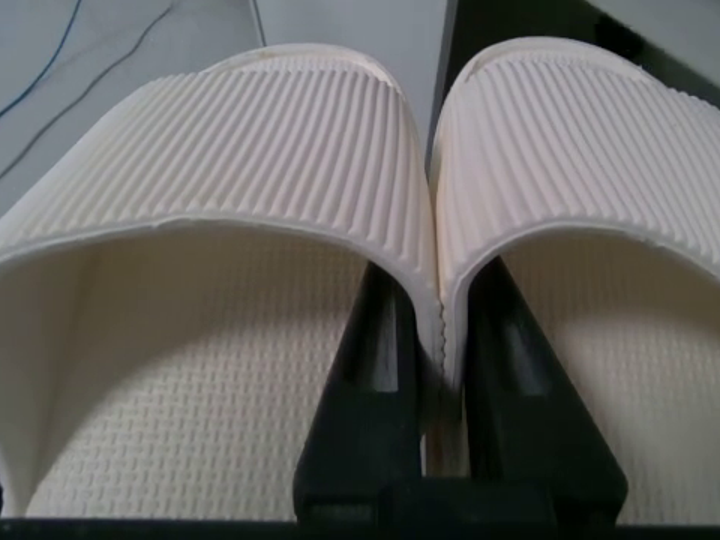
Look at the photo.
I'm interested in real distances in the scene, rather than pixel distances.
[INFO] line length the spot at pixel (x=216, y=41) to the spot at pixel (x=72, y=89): 0.330m.
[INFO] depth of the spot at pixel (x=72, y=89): 1.129m.
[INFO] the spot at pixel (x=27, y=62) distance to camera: 1.173m.
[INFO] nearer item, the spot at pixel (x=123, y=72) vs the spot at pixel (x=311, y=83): The spot at pixel (x=311, y=83).
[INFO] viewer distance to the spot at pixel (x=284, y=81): 0.175m.
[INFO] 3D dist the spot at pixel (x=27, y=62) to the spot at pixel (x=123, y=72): 0.230m.
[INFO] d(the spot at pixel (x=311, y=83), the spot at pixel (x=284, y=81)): 0.009m.
